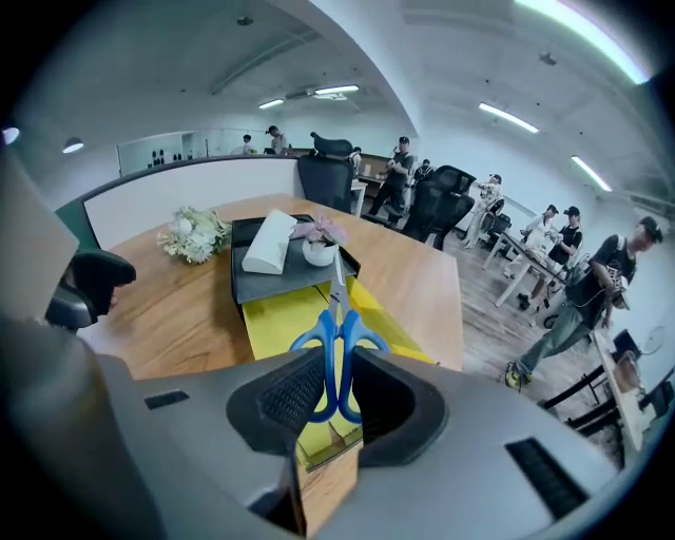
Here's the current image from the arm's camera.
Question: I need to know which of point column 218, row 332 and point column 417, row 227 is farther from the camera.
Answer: Point column 417, row 227

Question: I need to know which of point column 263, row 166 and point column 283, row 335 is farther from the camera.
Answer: Point column 263, row 166

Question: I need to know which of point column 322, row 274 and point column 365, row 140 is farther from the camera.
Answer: Point column 365, row 140

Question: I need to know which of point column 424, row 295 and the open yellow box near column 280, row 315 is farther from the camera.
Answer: Point column 424, row 295

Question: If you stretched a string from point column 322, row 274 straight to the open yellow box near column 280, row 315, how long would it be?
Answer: 3.8 in

